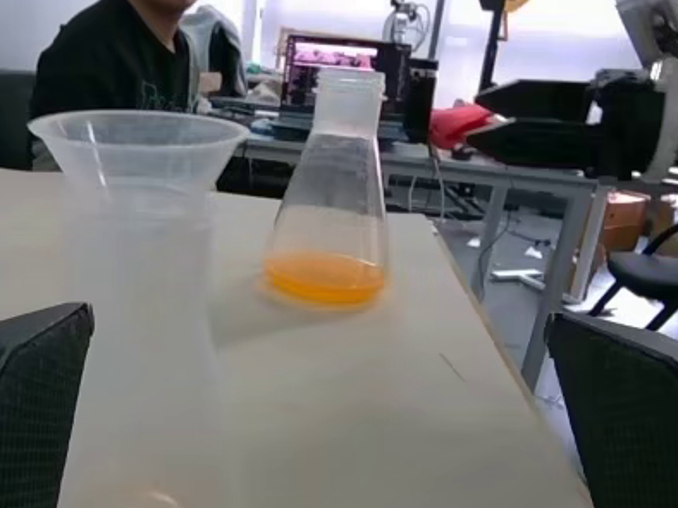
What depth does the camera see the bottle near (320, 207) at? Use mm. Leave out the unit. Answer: 436
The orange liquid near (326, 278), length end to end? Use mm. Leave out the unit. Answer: 81
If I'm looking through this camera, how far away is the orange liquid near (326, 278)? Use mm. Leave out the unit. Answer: 455
